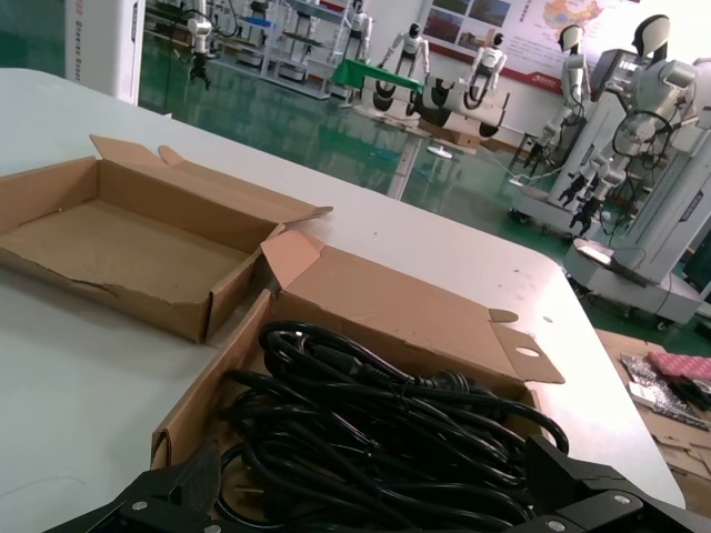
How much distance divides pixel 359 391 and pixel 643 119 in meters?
2.048

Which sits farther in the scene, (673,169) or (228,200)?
(673,169)

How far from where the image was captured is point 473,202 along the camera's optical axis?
10.986 feet

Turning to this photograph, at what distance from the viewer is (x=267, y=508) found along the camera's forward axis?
249mm

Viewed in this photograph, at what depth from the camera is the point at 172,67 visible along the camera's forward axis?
4.363 metres

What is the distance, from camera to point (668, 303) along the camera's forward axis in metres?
2.067

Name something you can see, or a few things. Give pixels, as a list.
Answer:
- cords (389,426)

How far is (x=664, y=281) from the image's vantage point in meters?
2.123

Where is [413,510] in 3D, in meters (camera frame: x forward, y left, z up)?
(0.244, -0.032, -0.136)

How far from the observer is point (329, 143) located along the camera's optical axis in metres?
3.839

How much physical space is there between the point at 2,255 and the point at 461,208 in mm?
2991

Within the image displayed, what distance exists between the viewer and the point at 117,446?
27.5 cm

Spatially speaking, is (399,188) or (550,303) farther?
(399,188)

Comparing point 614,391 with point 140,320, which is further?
point 614,391

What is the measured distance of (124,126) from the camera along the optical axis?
30.78 inches

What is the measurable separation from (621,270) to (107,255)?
2.161 metres

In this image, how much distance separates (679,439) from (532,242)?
6.801 ft

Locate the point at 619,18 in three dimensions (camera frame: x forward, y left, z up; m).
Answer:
(4.048, -2.466, 2.359)
